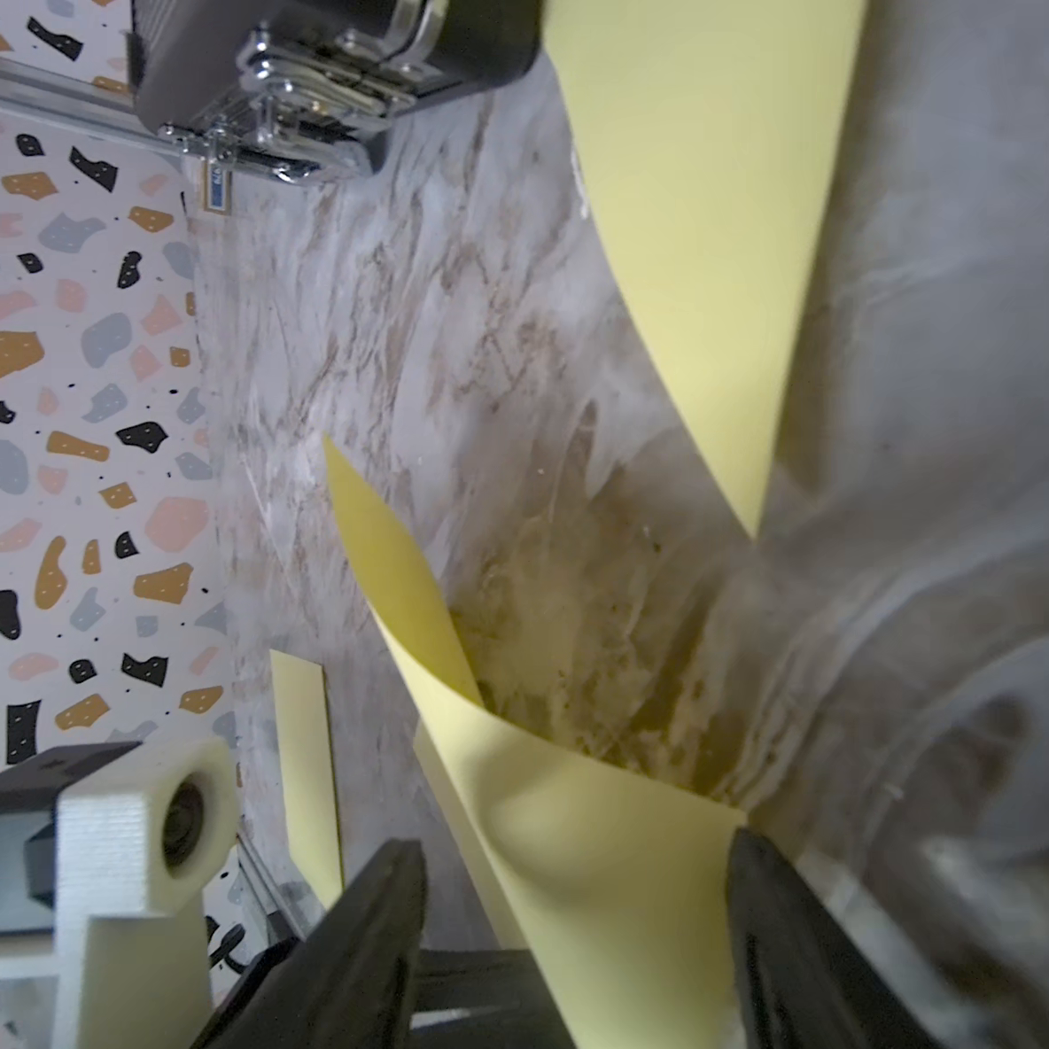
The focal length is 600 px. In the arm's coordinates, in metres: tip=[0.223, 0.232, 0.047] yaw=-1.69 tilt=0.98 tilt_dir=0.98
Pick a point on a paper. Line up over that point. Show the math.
Paper: at (705, 94)
Going straight down, the gripper lands at: (637, 841)
Offset right in the image: about -0.001 m
Offset up in the image: about 0.120 m
Image right, in the arm's axes = (cos(yaw), sin(yaw)) = (cos(-1.69), sin(-1.69)) = (-0.119, -0.993)
Image up, in the arm's axes = (-sin(yaw), cos(yaw)) = (0.993, -0.119)
Move = offset right * image right + offset up * image up = -0.001 * (-0.119, -0.993) + 0.120 * (0.993, -0.119) = (0.119, -0.013) m
Target = tip + move = (0.223, 0.232) + (0.119, -0.013) = (0.342, 0.219) m
Distance to move = sqrt(0.119^2 + (-0.013)^2) = 0.120 m
Lined up before moving (within 0.02 m)? 0.120 >= 0.02, so no
